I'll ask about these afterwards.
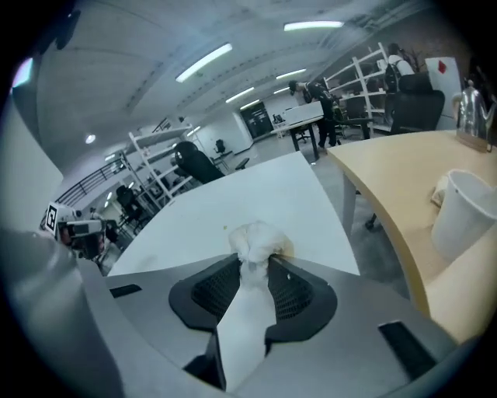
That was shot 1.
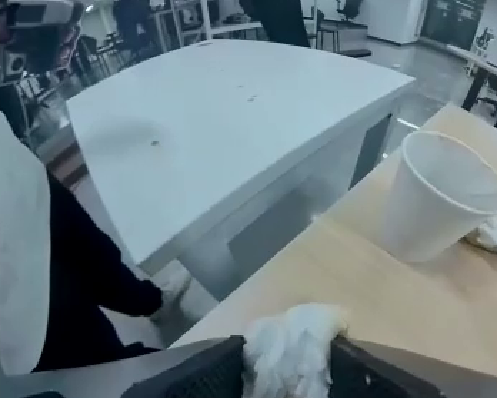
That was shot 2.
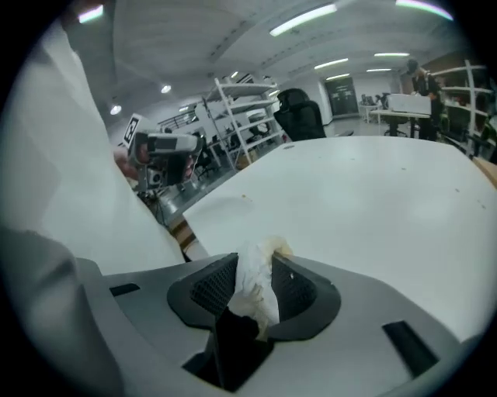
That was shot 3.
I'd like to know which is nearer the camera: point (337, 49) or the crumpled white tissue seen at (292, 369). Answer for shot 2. the crumpled white tissue seen at (292, 369)
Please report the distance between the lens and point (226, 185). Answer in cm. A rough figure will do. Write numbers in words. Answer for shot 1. forty-three centimetres
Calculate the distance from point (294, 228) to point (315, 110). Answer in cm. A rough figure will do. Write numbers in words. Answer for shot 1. two hundred fourteen centimetres
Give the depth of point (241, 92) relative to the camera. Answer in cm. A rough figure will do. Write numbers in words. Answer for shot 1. three hundred eighty-seven centimetres
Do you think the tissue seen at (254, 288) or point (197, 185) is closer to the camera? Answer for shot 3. the tissue seen at (254, 288)
